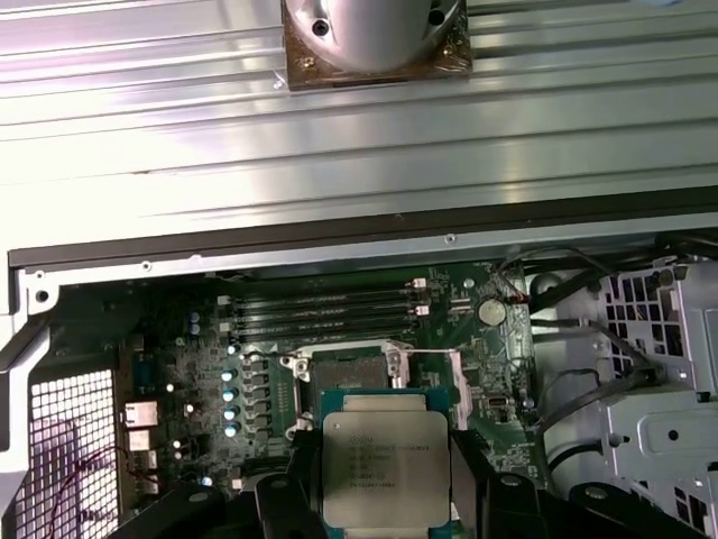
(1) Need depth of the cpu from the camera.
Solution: 146 mm
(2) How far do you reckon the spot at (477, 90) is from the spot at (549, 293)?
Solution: 186 mm
